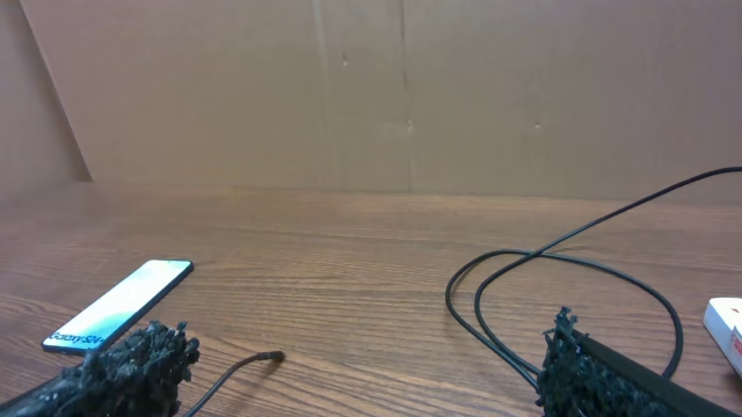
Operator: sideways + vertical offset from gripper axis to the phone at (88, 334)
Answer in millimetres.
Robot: Left by 295 millimetres, down by 213 millimetres
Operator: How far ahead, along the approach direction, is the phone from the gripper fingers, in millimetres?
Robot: 227 millimetres
